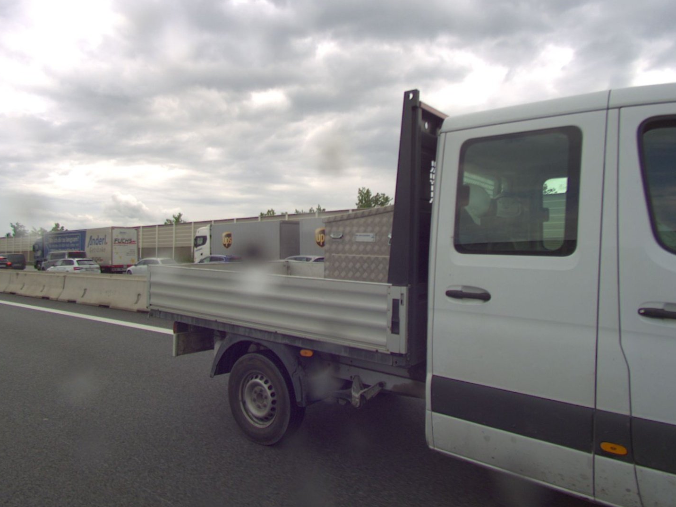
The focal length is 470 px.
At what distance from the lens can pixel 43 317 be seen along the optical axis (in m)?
11.0

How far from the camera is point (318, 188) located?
3.34 metres

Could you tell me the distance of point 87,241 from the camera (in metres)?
40.5

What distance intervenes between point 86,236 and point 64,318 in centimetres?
3406

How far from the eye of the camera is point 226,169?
3.96m

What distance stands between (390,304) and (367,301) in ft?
0.52

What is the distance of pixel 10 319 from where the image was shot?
414 inches

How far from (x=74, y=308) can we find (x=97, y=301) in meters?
0.84

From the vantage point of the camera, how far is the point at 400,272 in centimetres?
290

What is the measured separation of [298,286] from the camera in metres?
3.35

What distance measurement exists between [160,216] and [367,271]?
2.26m

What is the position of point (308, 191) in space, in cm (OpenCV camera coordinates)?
(-22, -44, 343)

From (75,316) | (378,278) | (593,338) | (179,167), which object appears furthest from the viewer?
(75,316)

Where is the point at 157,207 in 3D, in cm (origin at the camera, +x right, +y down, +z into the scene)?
(-170, -42, 429)

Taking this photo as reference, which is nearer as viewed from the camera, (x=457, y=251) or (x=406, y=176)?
(x=457, y=251)

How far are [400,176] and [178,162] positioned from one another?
6.95 feet

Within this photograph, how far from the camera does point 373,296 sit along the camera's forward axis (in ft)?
9.86

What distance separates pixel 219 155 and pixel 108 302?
10072 millimetres

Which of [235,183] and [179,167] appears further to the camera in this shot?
[179,167]

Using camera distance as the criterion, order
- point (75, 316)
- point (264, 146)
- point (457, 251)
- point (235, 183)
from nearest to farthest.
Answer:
point (457, 251) < point (264, 146) < point (235, 183) < point (75, 316)

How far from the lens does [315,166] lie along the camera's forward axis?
134 inches

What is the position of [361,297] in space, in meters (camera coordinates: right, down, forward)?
(0.15, 0.28, 3.06)
